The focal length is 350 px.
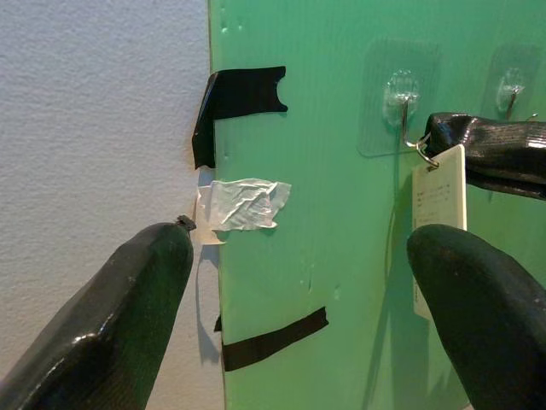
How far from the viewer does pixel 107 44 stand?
5.10 inches

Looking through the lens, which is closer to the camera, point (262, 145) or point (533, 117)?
point (262, 145)

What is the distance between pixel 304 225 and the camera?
7.65 inches

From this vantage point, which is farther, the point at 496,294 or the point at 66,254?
the point at 66,254

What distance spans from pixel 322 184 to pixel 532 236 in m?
0.271

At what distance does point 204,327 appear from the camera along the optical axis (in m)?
0.188

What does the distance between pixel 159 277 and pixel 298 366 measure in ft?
0.599

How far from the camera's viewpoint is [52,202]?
0.140 meters

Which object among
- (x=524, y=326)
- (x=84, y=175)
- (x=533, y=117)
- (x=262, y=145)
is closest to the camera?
(x=524, y=326)

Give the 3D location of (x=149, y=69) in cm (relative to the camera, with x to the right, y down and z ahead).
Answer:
(-4.9, -5.2, 13.7)

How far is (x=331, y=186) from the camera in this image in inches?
7.61

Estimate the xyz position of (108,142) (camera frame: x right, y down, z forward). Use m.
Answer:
(-0.066, -0.025, 0.141)

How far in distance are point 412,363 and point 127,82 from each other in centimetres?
29.9

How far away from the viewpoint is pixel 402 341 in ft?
0.915

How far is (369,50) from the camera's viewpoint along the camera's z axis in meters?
0.174

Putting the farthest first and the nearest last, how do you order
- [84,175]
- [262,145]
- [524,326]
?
1. [262,145]
2. [84,175]
3. [524,326]

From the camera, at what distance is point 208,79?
0.146 metres

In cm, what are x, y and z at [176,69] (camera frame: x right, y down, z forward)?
(-3.9, -5.3, 14.0)

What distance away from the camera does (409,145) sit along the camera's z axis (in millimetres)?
209

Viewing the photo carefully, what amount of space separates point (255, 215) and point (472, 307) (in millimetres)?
117

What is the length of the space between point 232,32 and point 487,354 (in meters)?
0.136

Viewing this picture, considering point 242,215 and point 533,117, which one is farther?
point 533,117

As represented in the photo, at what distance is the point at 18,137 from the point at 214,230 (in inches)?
3.34
